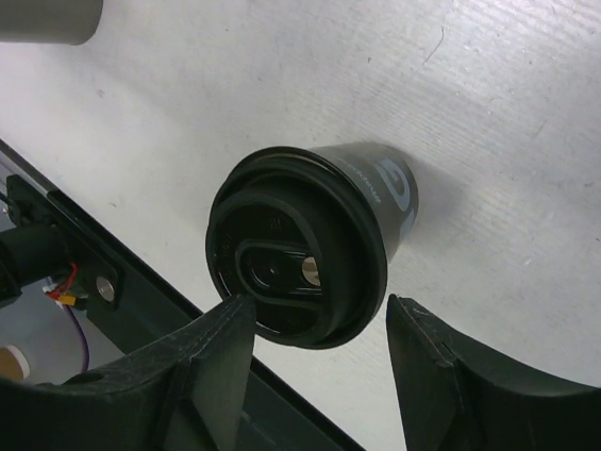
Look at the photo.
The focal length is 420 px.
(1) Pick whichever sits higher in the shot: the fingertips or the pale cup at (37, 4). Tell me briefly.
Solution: The pale cup at (37, 4) is higher in the shot.
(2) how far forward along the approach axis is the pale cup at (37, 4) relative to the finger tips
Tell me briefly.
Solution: Approximately 0.231 meters.
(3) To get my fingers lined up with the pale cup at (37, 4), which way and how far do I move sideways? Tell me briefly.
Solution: Close to 0.199 meters left.
